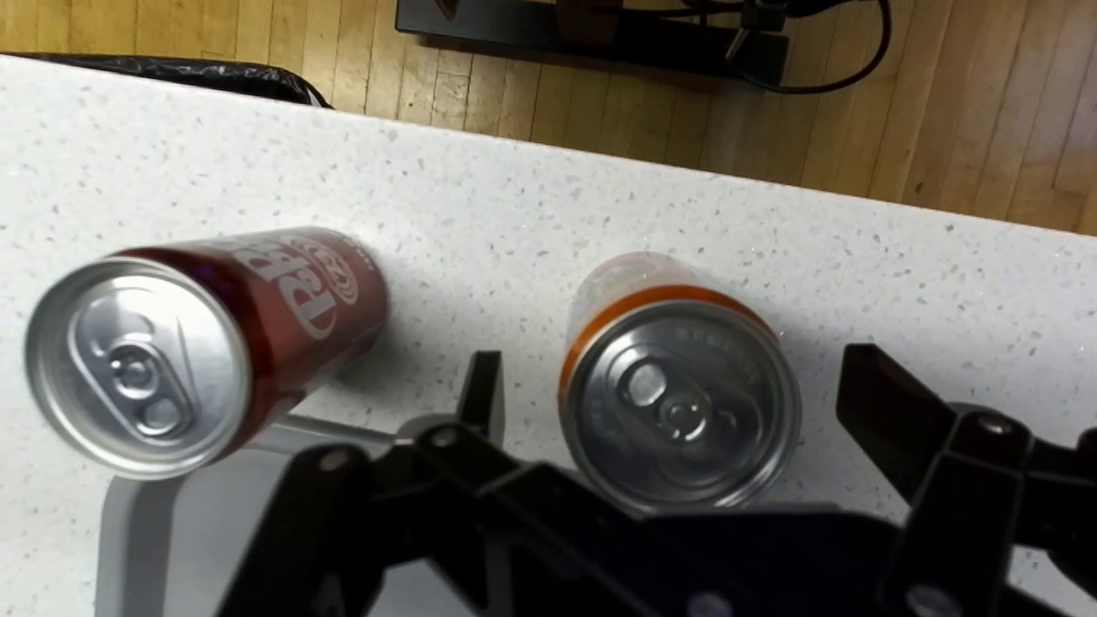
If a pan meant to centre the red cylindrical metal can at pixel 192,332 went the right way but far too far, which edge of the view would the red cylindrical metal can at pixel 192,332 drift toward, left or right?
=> right
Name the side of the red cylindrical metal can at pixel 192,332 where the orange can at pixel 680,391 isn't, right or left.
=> left
